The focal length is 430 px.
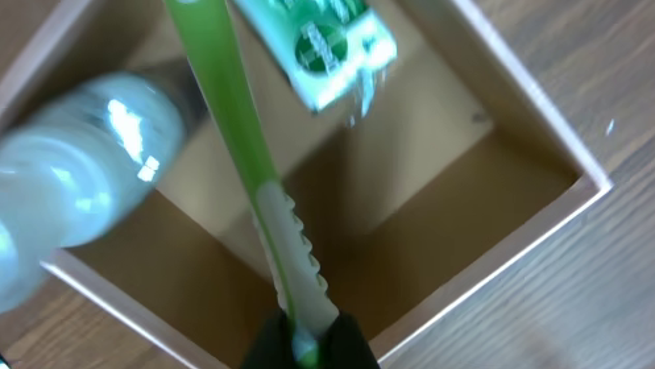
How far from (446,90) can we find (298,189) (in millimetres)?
109

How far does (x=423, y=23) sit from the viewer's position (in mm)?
220

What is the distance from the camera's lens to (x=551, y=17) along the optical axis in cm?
24.4

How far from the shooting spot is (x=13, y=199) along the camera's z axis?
10.6cm

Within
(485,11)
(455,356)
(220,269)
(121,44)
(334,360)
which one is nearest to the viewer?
(334,360)

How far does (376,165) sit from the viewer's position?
271 millimetres

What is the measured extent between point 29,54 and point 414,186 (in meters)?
0.213

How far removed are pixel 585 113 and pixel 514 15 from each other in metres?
0.078

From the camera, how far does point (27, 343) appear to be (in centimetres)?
31.2

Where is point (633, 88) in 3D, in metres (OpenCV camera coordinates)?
(0.185, -0.058, 0.261)

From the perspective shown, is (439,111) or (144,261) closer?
(144,261)

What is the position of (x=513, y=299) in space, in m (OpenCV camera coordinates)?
(0.136, 0.084, 0.318)

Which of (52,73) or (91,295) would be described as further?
(91,295)

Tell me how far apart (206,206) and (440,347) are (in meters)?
0.207

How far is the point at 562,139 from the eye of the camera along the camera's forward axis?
16.4 centimetres

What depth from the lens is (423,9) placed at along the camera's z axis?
192 mm

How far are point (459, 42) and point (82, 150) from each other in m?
0.152

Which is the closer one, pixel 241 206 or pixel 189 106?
pixel 189 106

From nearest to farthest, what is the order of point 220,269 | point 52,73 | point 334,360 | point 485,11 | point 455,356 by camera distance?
1. point 334,360
2. point 52,73
3. point 485,11
4. point 220,269
5. point 455,356

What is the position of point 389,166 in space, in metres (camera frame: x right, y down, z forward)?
(0.039, -0.011, 0.272)

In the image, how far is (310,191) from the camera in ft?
0.905

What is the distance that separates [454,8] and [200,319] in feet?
0.601

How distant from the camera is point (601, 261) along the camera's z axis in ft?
1.010
